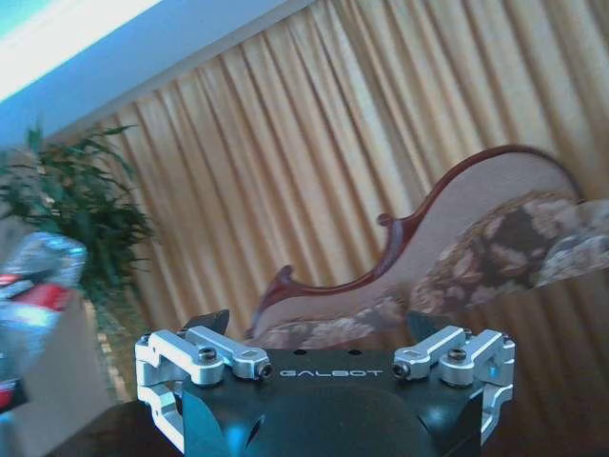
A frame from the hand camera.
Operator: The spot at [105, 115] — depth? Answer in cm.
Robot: It's about 271 cm away.
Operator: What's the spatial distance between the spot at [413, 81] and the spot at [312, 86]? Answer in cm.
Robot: 61 cm
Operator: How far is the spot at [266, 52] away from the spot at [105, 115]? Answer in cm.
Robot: approx 129 cm
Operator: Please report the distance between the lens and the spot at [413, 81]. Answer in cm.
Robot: The depth is 223 cm.
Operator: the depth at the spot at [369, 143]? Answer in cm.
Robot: 225 cm or so.
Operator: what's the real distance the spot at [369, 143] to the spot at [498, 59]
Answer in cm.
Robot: 84 cm or so.
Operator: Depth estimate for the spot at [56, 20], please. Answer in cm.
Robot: 180 cm, roughly.
